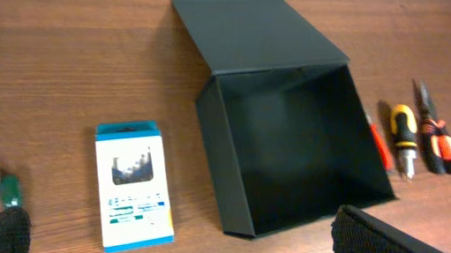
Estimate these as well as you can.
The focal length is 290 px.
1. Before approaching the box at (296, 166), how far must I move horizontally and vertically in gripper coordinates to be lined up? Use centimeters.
Move the gripper 15.1cm to the right and 16.3cm down.
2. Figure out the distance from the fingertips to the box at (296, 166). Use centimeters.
Looks like 34.8cm.
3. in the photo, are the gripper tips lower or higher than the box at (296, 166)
In the photo, the gripper tips appear lower than the box at (296, 166).
